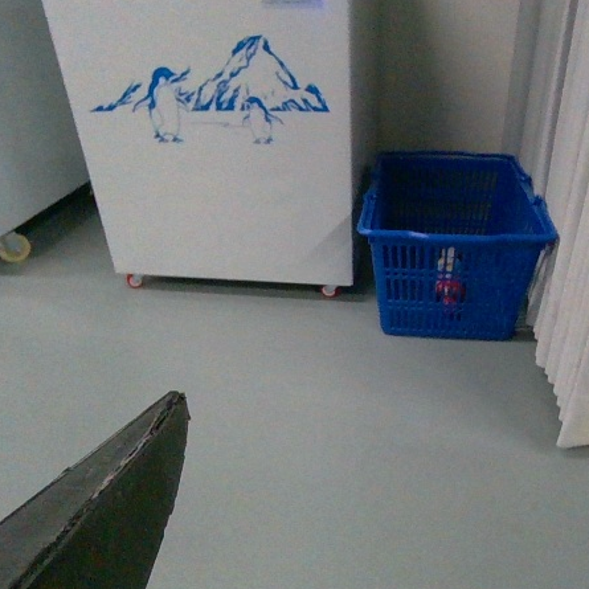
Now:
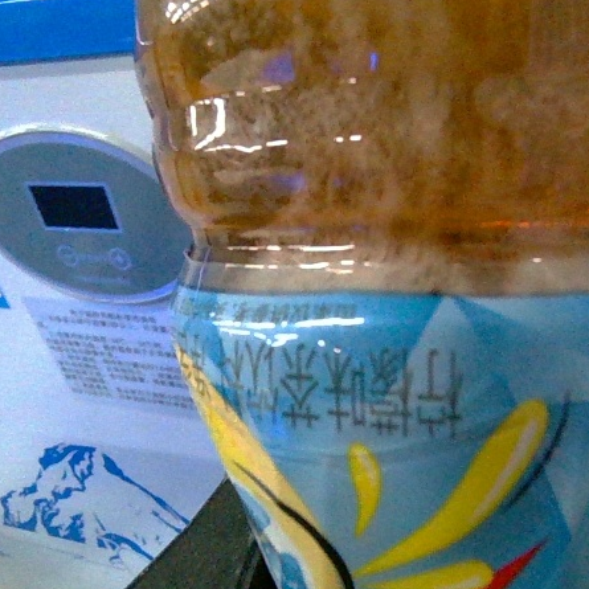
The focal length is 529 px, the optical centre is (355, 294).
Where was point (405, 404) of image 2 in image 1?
out of view
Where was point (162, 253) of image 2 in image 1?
out of view
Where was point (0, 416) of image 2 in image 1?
out of view
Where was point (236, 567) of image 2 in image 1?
on the gripper
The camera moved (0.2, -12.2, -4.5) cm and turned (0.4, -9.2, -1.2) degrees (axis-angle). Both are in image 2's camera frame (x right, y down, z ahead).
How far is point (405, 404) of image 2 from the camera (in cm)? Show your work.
In image 1: out of view, so can't triangulate
Depth by eye ≈ 5.5 cm
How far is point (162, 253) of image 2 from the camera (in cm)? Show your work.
In image 1: out of view, so can't triangulate
Depth by eye ≈ 23.3 cm
